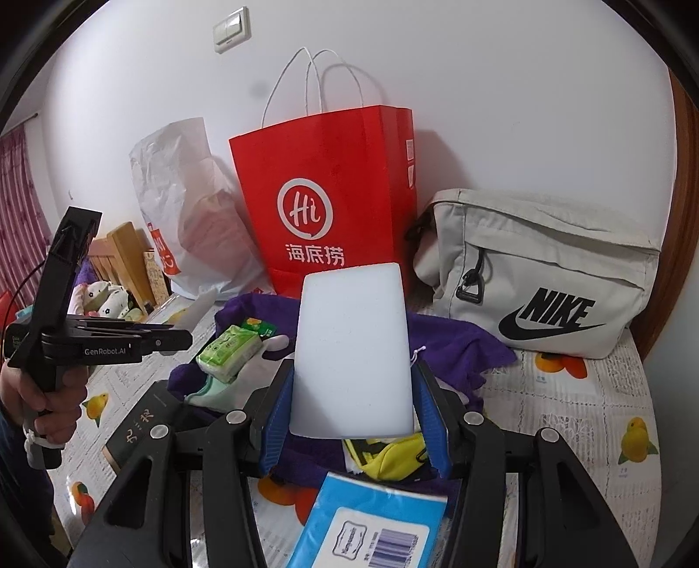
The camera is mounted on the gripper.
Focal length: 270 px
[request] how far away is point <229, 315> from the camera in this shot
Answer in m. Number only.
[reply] 0.363
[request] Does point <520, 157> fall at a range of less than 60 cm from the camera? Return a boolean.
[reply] true
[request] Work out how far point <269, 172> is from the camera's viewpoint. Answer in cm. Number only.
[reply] 31.3
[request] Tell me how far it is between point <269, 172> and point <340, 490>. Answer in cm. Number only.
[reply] 35.3
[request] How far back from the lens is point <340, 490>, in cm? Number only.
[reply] 15.2
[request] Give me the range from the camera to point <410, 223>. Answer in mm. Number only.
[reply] 354
